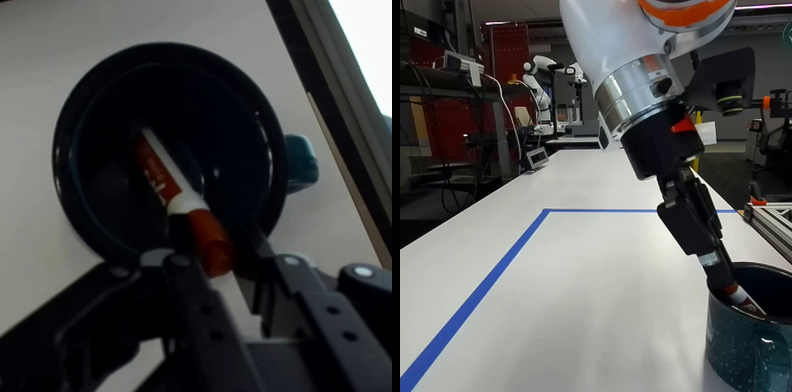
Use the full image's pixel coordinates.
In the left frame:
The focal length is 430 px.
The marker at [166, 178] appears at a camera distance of 19 centimetres.
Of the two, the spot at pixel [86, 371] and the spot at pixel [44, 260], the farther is the spot at pixel [44, 260].
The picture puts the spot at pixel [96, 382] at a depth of 11 centimetres.
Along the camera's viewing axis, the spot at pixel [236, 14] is 31 centimetres out.
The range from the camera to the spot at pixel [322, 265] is 30 centimetres.
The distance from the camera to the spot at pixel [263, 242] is 15 centimetres.
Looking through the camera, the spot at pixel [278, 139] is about 20 centimetres away.
